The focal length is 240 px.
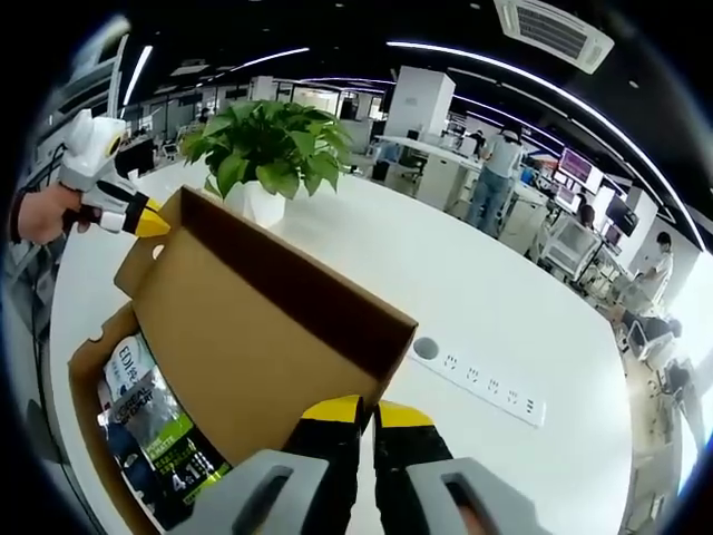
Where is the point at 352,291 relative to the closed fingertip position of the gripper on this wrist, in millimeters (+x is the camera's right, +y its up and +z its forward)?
(-19, 53, 2)

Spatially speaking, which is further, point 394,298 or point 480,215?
point 480,215

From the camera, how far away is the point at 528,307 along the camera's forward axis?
479 millimetres

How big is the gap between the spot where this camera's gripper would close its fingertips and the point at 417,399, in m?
0.183

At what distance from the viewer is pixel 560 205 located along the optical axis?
6.686 feet

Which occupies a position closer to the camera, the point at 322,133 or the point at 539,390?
the point at 539,390

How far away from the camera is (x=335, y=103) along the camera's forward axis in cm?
459.9

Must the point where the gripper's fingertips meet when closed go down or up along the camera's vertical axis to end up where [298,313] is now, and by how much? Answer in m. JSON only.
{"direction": "up", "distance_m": 0.037}

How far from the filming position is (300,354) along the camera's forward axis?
150 mm

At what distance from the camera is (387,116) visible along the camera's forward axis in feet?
13.299

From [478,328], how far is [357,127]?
3513mm

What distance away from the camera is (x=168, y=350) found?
140 mm

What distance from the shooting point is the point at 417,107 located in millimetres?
3732

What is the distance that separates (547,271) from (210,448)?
2839 millimetres

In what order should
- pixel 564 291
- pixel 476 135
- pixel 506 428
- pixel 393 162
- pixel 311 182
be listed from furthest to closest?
pixel 476 135 → pixel 393 162 → pixel 564 291 → pixel 311 182 → pixel 506 428

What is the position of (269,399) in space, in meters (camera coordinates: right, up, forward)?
(-0.065, -0.074, 0.134)

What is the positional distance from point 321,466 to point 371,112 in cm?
627.0

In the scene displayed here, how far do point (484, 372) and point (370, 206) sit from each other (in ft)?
1.833

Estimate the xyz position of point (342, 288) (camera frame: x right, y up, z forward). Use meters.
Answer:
(-0.014, 0.000, 0.132)

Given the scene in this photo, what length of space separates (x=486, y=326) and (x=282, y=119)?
544mm

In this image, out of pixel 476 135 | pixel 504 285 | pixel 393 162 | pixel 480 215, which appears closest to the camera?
pixel 504 285

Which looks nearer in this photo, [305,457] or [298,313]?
[305,457]

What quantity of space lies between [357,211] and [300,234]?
21.3 cm

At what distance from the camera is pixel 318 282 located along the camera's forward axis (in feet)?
0.460

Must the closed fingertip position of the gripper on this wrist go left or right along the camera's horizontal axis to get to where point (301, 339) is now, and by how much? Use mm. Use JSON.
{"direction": "left", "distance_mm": 56}

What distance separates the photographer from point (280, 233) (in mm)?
494

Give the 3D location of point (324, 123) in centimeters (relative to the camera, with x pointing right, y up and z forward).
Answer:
(-8.2, 31.9, 36.8)
